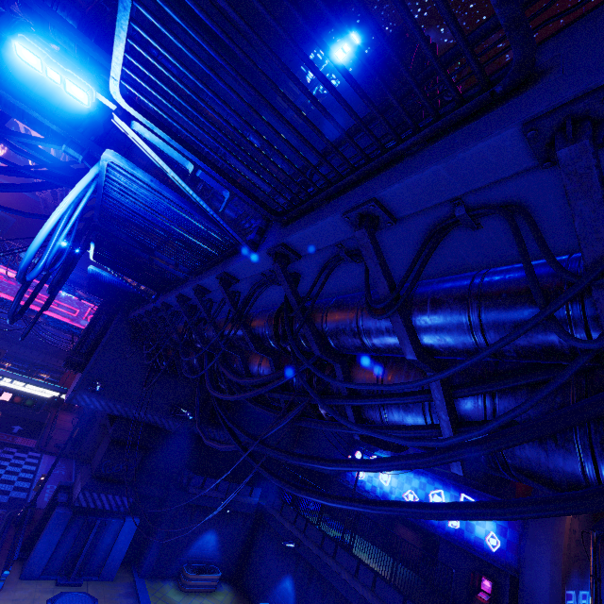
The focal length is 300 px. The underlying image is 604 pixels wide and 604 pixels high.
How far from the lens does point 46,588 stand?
531 inches

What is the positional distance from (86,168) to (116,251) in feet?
7.59

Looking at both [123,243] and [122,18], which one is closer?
[122,18]

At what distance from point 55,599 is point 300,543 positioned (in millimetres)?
11239

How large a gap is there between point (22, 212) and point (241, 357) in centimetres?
599

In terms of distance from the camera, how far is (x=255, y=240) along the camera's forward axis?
441cm

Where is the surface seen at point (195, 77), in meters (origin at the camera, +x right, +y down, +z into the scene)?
(-0.90, -1.91, 2.57)

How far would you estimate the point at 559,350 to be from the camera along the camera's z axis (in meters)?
2.25

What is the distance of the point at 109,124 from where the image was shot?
7.31m

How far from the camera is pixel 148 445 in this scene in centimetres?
1748

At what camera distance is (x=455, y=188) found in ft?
7.65

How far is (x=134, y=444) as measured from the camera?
17172mm

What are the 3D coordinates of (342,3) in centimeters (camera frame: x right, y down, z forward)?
(94, -699, 707)

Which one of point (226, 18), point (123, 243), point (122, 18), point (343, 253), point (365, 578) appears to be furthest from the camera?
point (365, 578)

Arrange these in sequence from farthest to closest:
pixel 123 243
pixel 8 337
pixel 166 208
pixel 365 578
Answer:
pixel 8 337, pixel 365 578, pixel 123 243, pixel 166 208

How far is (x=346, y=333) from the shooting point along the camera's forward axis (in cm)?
389

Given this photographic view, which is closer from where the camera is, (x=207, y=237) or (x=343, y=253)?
(x=343, y=253)

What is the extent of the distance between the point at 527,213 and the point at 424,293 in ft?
3.67

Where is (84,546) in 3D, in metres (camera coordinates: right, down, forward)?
(-10.65, 11.99, 14.78)

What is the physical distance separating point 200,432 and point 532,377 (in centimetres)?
717

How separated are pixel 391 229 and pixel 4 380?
78.4ft

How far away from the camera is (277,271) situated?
159 inches

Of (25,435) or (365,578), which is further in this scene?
(25,435)
